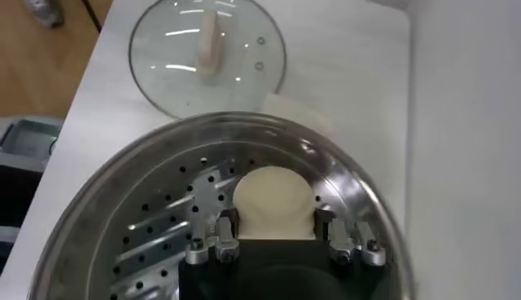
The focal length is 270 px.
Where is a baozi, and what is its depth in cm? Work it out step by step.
Location: (271, 202)
Edge pixels: (234, 202), (315, 202)
Apparent size = 315 - 234 = 81 px
Physical size ≈ 6.8 cm
Distance from the camera = focal length · physical size / apparent size = 270 · 6.8 / 81 = 22.7 cm
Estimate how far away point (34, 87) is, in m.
1.166
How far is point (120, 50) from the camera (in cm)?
47.7
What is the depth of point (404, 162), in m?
0.489
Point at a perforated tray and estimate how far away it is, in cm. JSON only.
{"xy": [167, 220], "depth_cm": 27.7}
